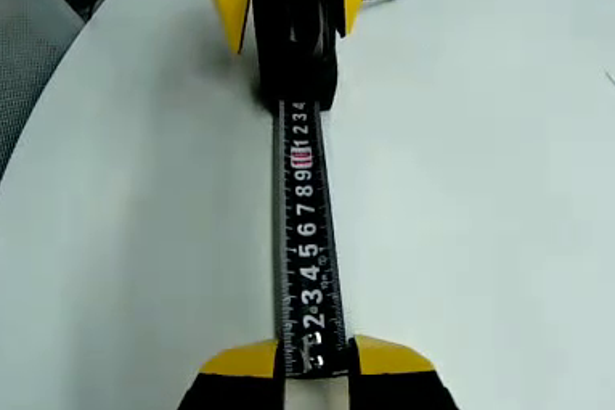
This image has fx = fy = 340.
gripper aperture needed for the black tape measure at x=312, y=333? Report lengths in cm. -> 2.4 cm
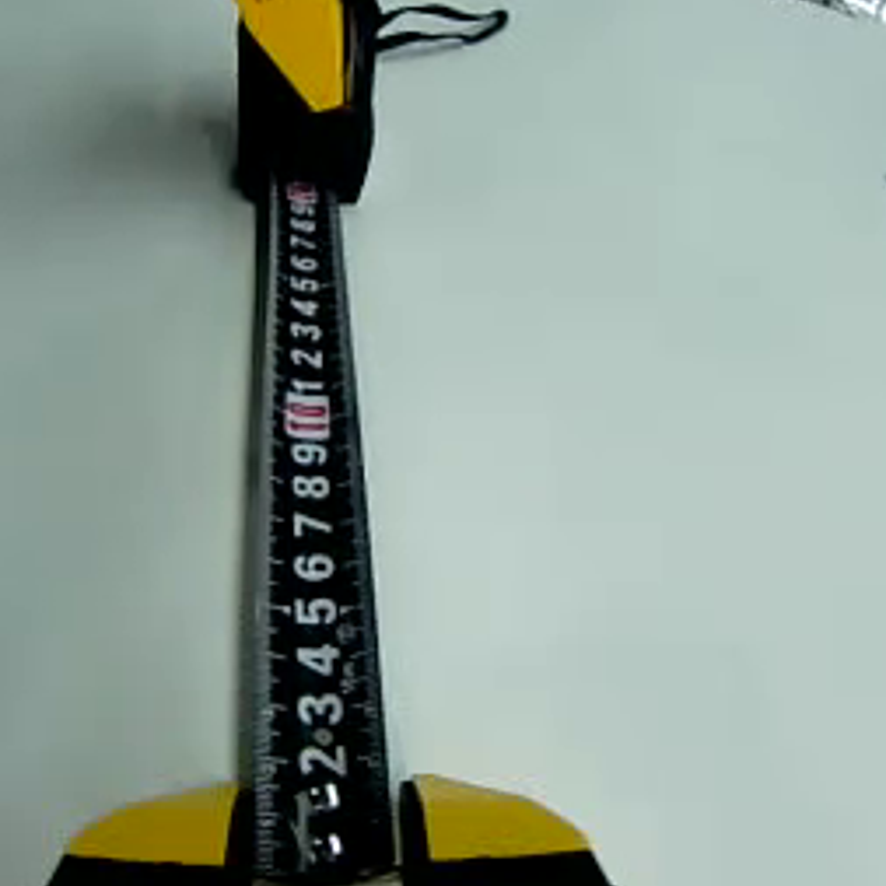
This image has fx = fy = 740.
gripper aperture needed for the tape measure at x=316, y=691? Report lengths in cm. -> 2.2 cm
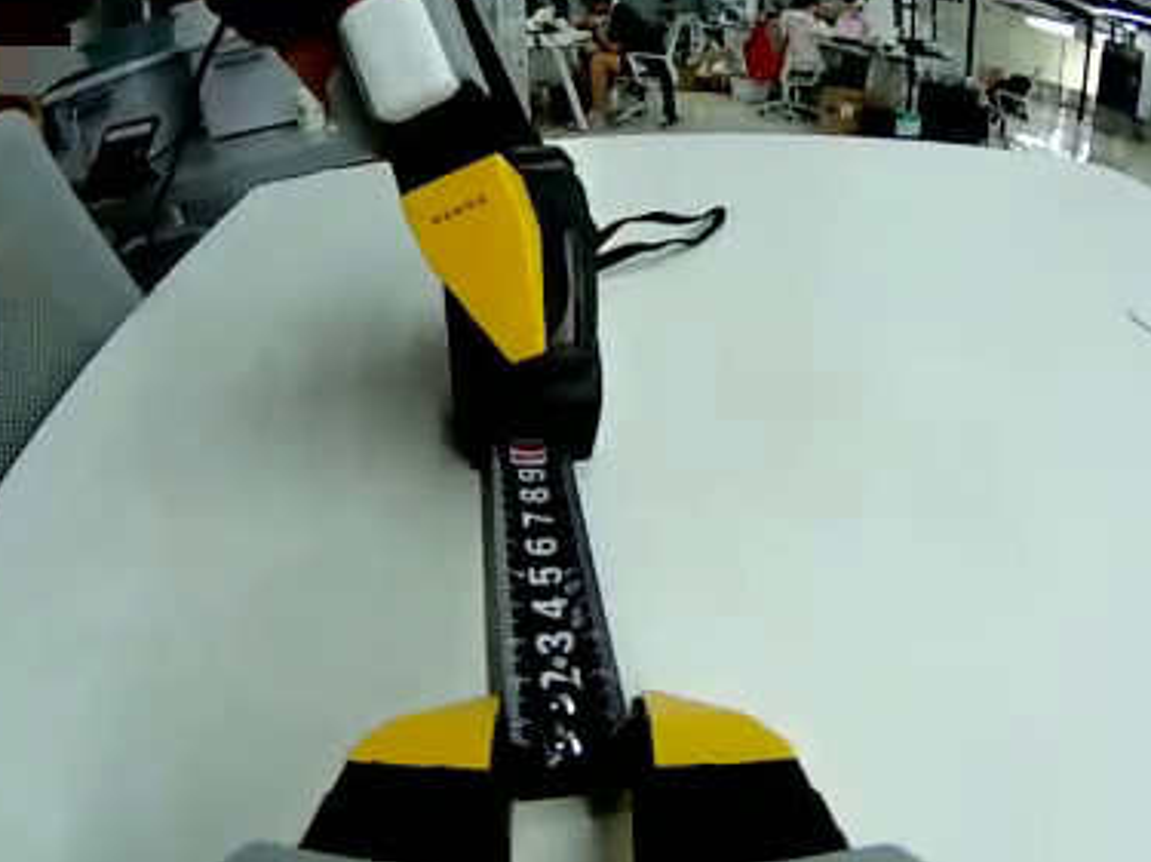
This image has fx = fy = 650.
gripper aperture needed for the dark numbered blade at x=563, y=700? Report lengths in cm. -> 2.4 cm
